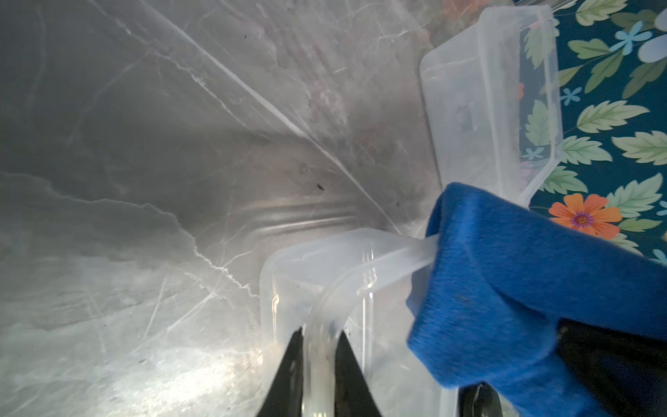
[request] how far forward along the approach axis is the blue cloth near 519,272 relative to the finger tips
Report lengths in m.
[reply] 0.018 m
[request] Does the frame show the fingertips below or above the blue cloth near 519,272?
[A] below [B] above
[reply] A
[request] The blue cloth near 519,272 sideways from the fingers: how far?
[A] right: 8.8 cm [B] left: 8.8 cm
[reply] A
